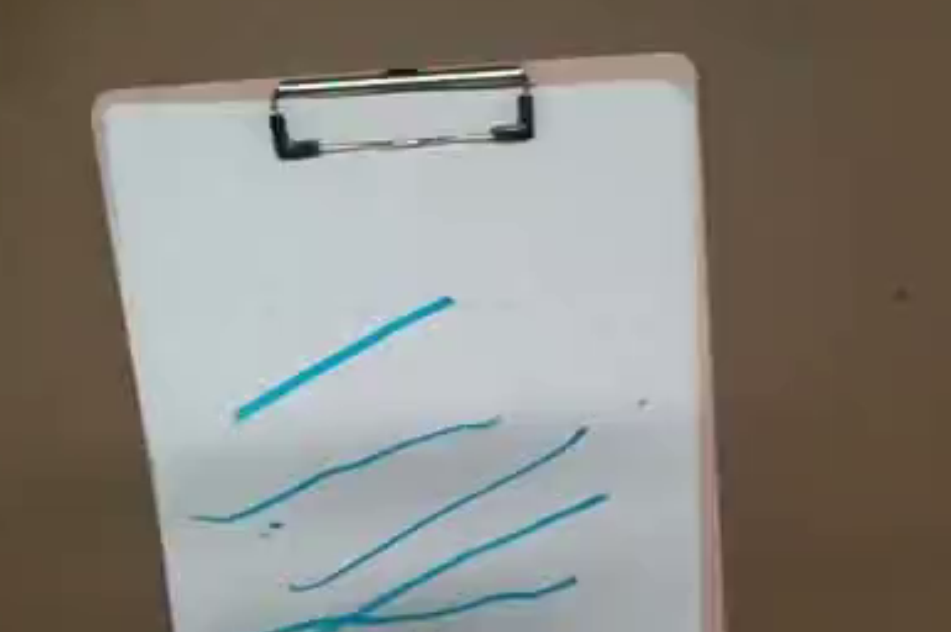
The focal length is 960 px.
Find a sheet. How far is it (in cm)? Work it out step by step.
Pixel: (416, 383)
Endpoints: (150, 458), (712, 427)
Size in pixels = √((712 − 150)² + (458 − 427)²) = 563 px
Real size ≈ 22.0 cm
Distance from the camera = focal length × real size / size in pixels = 960 × 22.0 / 563 = 37.5 cm
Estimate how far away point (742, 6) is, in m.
0.363
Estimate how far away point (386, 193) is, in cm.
35.6
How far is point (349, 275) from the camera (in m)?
0.359
